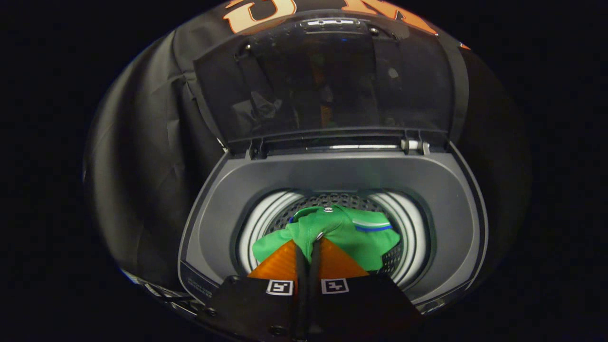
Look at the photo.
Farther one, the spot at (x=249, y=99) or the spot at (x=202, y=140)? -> The spot at (x=202, y=140).
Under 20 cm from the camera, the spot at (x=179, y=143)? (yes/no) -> No.
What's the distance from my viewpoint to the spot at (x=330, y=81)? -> Approx. 17.5 cm.
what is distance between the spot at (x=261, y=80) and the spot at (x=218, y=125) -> Approx. 14.5 cm.
